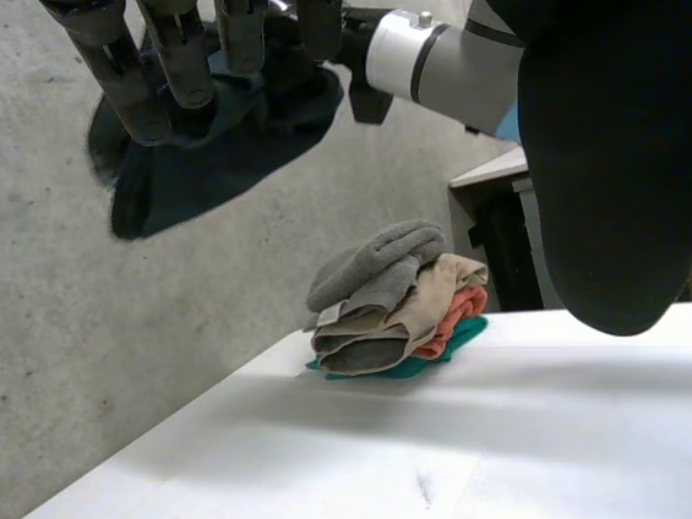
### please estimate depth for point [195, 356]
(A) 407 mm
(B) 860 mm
B

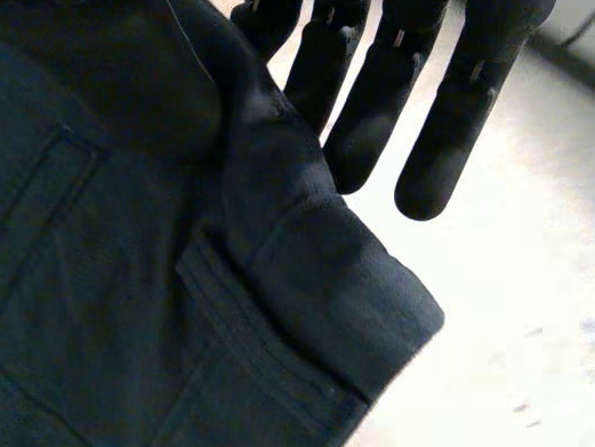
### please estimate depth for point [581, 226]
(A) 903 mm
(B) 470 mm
A

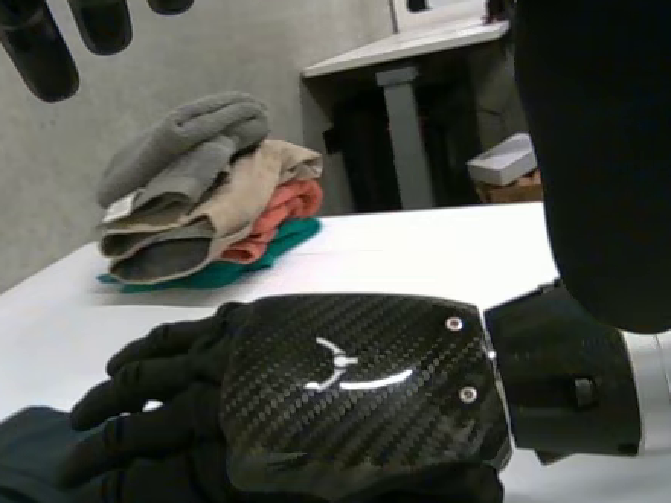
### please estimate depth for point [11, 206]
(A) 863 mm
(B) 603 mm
A

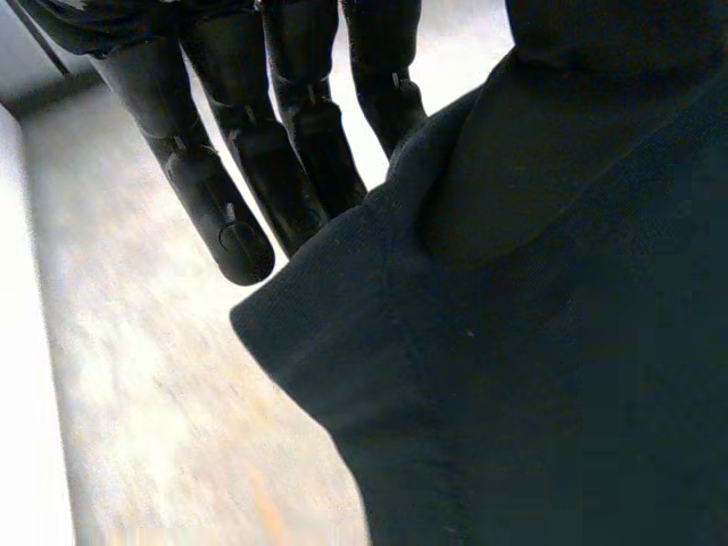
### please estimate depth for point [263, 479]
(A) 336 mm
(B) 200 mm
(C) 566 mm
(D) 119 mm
C

